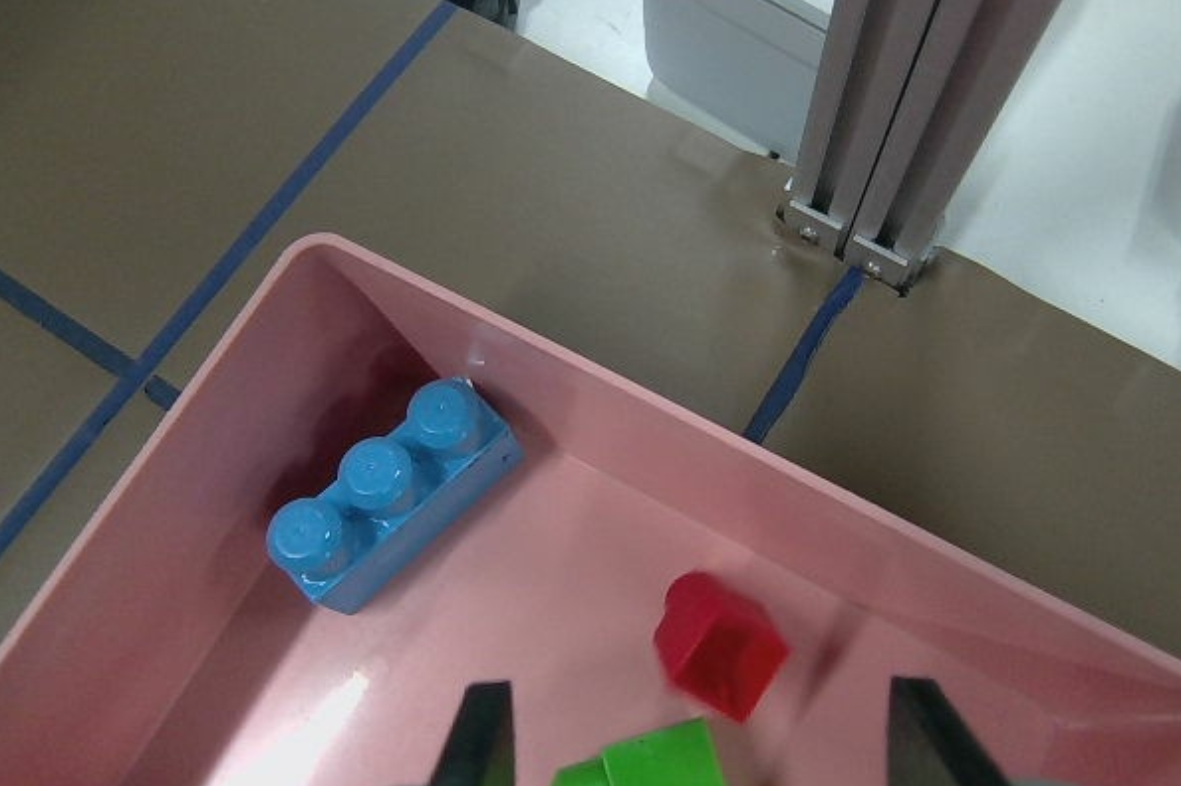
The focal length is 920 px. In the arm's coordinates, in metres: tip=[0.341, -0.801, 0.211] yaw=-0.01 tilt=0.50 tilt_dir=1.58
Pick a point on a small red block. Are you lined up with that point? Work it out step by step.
Small red block: at (721, 650)
Where the gripper would land: (682, 753)
Error right in the image: about 0.016 m
Error up in the image: about 0.035 m
Image right, in the arm's axes = (cos(yaw), sin(yaw)) = (cos(-0.01), sin(-0.01)) = (1.000, -0.010)
Image up, in the arm's axes = (-sin(yaw), cos(yaw)) = (0.010, 1.000)
Move = error right * image right + error up * image up = 0.016 * (1.000, -0.010) + 0.035 * (0.010, 1.000) = (0.016, 0.035) m
Goal = tip + move = (0.341, -0.801) + (0.016, 0.035) = (0.357, -0.766) m
Length of the move = sqrt(0.016^2 + 0.035^2) = 0.038 m
Lined up (within 0.02 m)? 0.038 >= 0.02, so no
